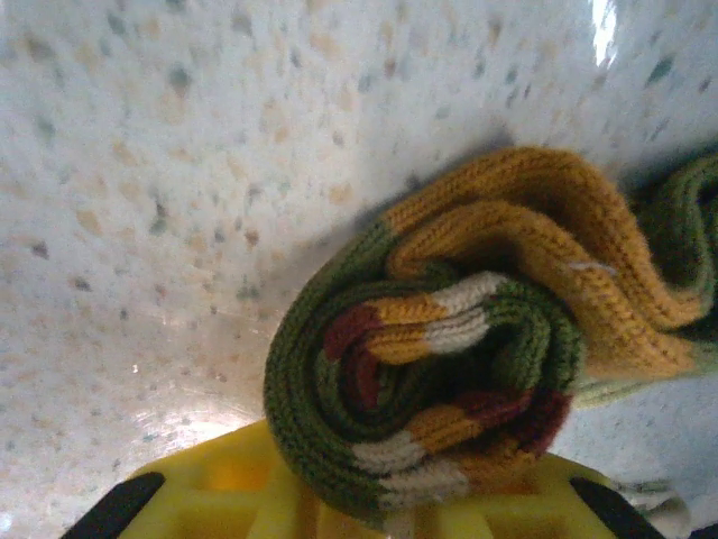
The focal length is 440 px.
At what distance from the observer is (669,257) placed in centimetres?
7.3

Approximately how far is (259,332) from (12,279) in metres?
0.04

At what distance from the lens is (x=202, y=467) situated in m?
0.07

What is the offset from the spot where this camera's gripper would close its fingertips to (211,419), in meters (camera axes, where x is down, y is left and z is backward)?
(0.002, 0.037, -0.012)

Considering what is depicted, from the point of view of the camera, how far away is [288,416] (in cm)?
6.3

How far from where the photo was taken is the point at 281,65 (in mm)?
52

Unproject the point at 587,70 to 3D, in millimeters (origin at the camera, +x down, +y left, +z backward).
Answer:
(-28, -33, -62)

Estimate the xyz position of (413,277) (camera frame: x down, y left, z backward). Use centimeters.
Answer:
(0.1, -0.8, -6.8)

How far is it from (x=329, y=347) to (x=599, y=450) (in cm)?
19.3

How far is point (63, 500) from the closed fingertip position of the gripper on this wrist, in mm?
90

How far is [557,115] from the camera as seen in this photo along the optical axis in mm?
66

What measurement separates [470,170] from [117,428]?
0.310 ft

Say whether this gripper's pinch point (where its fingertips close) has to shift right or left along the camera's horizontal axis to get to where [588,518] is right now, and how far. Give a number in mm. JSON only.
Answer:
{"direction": "right", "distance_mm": 27}

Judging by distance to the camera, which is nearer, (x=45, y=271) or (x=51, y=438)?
(x=45, y=271)

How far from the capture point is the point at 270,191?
0.210 feet

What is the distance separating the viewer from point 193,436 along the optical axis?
0.356 feet

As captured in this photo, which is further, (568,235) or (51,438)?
(51,438)

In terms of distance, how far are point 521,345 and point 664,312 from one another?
0.079 feet

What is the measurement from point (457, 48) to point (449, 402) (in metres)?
0.05

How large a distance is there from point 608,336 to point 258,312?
0.06 metres

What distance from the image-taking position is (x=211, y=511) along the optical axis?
0.189 ft

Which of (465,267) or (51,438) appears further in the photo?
(51,438)

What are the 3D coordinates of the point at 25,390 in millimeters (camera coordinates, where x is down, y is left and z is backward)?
(23, 64, -83)

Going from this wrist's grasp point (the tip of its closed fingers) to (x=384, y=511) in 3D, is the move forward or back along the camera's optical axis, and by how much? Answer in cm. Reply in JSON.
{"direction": "back", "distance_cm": 3.4}

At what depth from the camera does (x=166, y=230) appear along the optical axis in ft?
0.21
